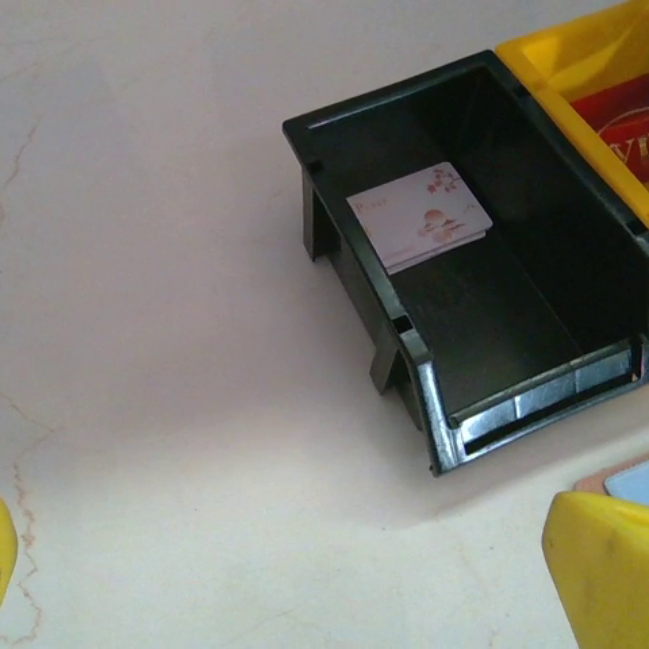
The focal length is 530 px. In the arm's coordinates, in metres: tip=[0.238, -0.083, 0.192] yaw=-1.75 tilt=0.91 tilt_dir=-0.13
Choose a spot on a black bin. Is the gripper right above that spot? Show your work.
Black bin: pixel (540, 392)
Where the gripper would land: (299, 564)
Gap right in the image ≈ 0.110 m
Gap up in the image ≈ 0.067 m
Image right, in the arm's axes = (cos(yaw), sin(yaw)) = (cos(-1.75), sin(-1.75)) = (-0.178, -0.984)
Image up, in the arm's axes = (-sin(yaw), cos(yaw)) = (0.984, -0.178)
Move = gap right × image right + gap up × image up = 0.110 × (-0.178, -0.984) + 0.067 × (0.984, -0.178) = (0.046, -0.120) m
New position = tip + move = (0.238, -0.083) + (0.046, -0.120) = (0.284, -0.203) m
Length of the move = √(0.046² + (-0.120)²) = 0.129 m
Lined up (within 0.02 m)? 0.129 ≥ 0.02, so no
